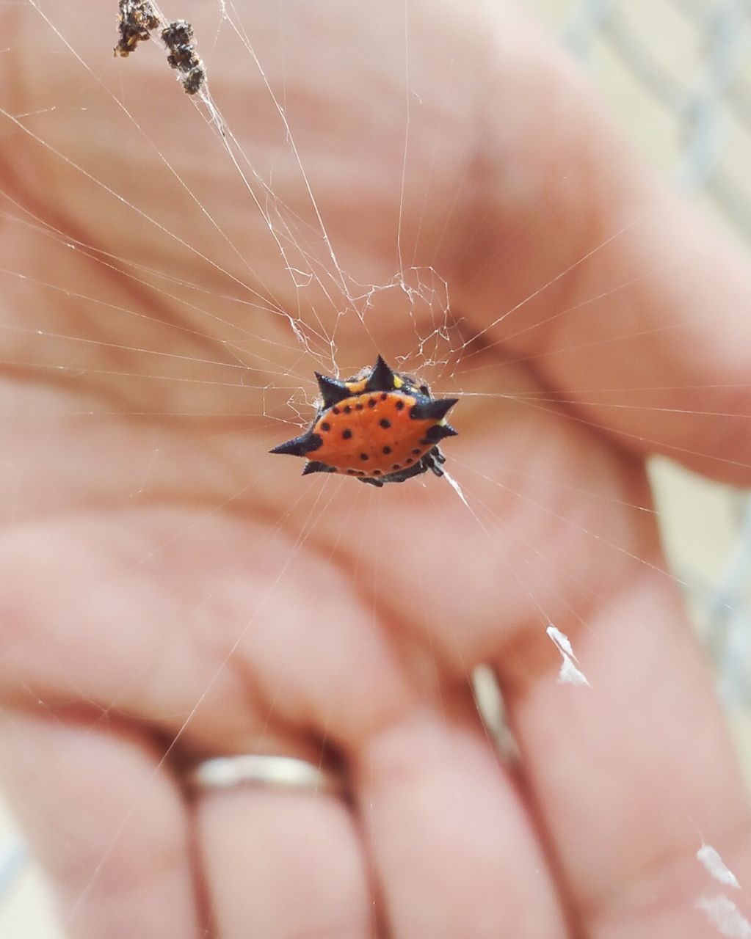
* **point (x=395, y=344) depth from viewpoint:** 10.4 cm
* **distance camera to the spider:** 7.7 cm
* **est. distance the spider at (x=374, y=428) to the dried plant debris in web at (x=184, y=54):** 3.5 cm
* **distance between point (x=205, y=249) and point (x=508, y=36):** 3.5 cm
